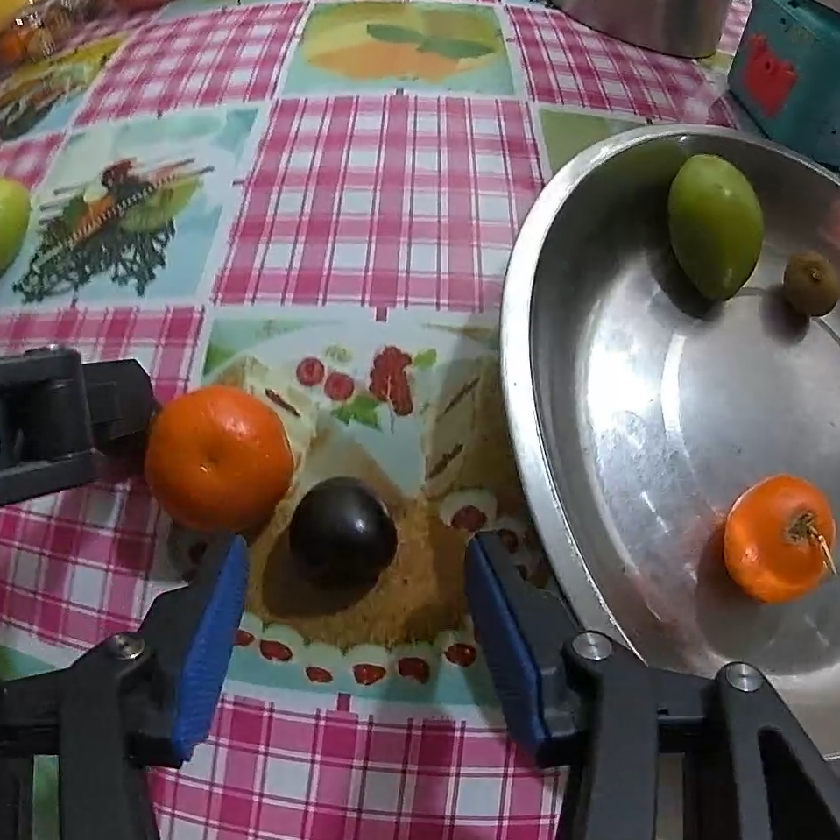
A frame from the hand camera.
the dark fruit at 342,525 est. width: 2.7 centimeters
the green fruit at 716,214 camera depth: 14.4 centimeters
